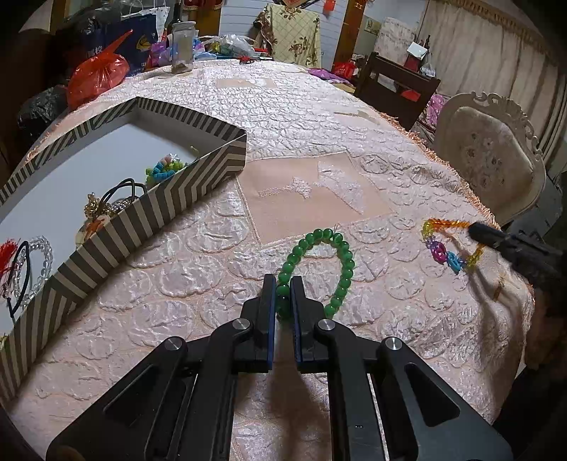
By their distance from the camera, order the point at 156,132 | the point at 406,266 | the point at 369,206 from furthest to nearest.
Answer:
1. the point at 156,132
2. the point at 369,206
3. the point at 406,266

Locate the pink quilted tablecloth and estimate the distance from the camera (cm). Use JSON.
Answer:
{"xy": [301, 117], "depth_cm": 29.6}

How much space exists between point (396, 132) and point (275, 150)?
277mm

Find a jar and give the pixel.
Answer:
(183, 46)

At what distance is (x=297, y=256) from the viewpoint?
143 millimetres

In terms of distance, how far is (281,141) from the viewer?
23.6cm

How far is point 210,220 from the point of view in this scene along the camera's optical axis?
15.3 cm

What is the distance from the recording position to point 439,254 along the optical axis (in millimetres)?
165

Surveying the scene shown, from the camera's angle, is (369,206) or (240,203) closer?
(240,203)

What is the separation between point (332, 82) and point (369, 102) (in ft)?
5.041

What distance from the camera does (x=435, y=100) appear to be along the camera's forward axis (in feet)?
6.290

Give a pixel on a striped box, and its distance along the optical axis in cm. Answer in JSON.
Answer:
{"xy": [198, 174], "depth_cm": 14.6}

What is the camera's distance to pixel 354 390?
0.048 metres

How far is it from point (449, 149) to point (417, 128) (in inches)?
77.04

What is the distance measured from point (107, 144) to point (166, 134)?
9.0 cm

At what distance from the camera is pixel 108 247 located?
10.1 cm

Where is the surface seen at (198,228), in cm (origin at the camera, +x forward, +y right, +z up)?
(14.6, -5.8, 0.2)

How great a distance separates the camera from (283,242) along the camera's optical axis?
0.489 feet

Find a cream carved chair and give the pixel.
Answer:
(493,160)

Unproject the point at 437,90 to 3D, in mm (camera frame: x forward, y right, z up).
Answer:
(2062, 2323, 2086)

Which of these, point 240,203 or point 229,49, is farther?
point 229,49

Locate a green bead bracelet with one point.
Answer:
(340, 270)

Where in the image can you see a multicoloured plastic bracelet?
(447, 248)
